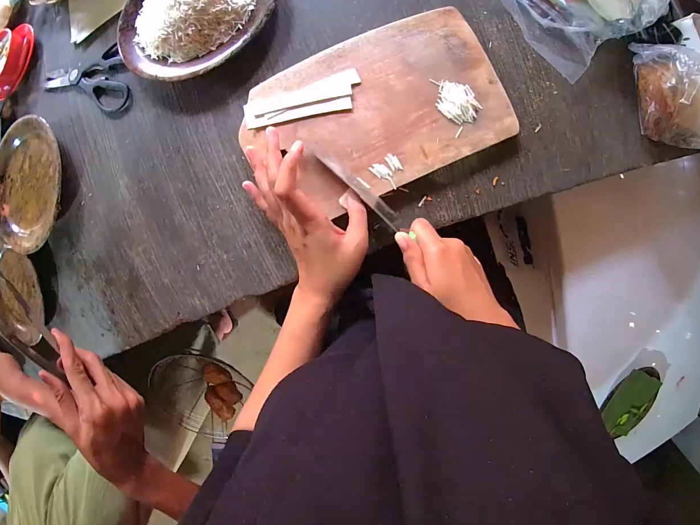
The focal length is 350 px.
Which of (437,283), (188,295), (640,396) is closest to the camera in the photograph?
(437,283)

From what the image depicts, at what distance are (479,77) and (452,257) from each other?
19.2cm

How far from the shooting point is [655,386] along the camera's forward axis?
20.06 inches

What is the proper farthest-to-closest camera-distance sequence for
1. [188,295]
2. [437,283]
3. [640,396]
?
[640,396]
[188,295]
[437,283]

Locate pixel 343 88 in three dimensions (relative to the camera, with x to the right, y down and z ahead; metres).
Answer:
(-0.007, -0.169, 0.308)

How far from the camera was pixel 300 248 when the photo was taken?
0.32 m

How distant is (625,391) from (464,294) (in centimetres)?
54.8

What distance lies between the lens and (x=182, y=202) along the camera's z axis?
1.157ft

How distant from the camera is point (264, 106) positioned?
0.31 m

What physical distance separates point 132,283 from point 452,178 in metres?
0.40

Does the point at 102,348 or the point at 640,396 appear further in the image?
the point at 640,396

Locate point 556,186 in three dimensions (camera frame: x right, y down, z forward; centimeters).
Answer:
(23.9, -9.5, 35.0)

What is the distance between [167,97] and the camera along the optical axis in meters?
0.32

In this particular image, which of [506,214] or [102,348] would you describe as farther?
[506,214]

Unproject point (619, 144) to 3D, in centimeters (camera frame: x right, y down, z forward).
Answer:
(33.8, -16.3, 32.7)

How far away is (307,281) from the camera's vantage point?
334 millimetres

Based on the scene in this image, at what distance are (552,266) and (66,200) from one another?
0.74 m

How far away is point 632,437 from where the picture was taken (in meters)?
0.62

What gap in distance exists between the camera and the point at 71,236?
36.1cm

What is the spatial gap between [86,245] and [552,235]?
2.223ft

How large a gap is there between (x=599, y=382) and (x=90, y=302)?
0.86 metres

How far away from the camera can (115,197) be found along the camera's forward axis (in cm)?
34.6
